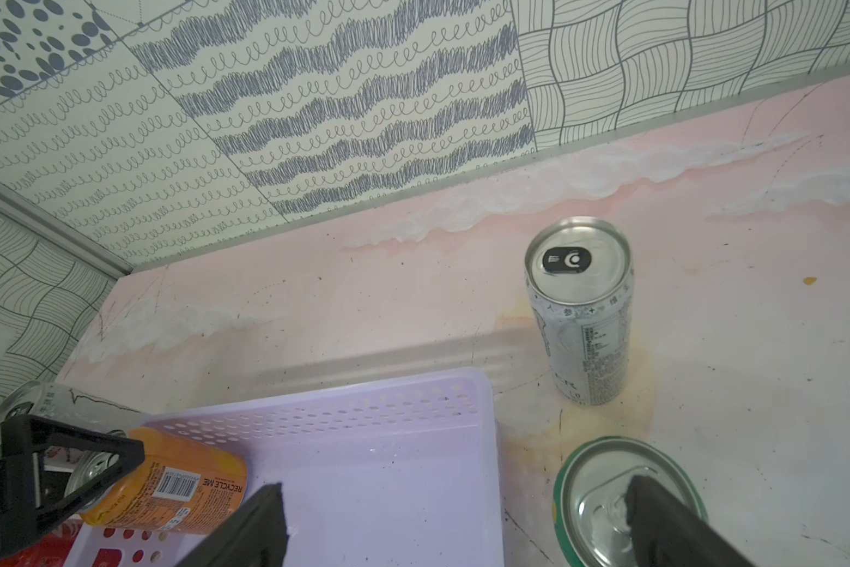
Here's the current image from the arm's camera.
The camera is separated from the lilac basket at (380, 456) by 32.6 cm.
The approach depth from the fingertips to the silver-white can at (580, 258) is about 11.8 cm.
I need to move sideways to line up with the orange can at (183, 492), and the move is 21.8 cm left.
To bring the tool in line with the lilac basket, nudge it left.
The side offset from the fingertips to the silver-white can at (580, 258) works out to 6.5 cm right.
The along-axis distance from the fingertips to the orange can at (183, 492) works out to 13.1 cm.
